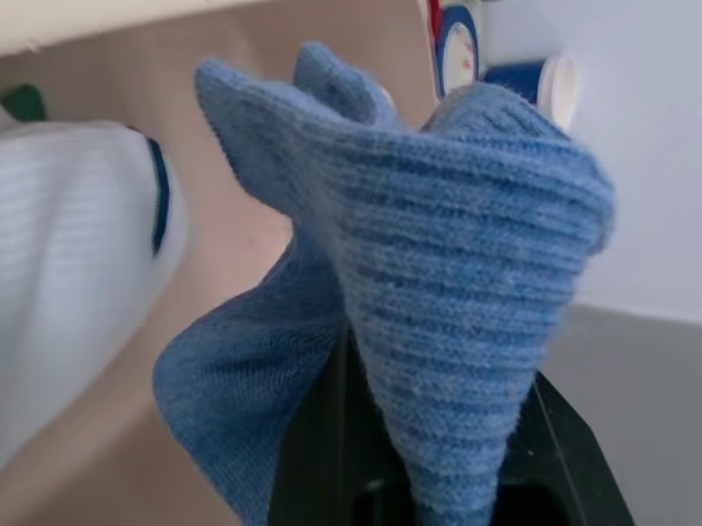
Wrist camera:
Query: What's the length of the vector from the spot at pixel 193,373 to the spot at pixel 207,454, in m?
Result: 0.016 m
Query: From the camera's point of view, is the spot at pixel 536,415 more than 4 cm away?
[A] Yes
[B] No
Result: A
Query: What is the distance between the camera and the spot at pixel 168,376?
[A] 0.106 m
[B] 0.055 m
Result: A
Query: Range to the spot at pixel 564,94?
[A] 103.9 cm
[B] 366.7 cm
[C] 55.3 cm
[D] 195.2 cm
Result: C
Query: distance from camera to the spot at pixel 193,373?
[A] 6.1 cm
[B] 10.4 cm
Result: B
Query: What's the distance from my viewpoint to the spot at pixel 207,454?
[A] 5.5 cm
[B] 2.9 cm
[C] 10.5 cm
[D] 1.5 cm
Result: C
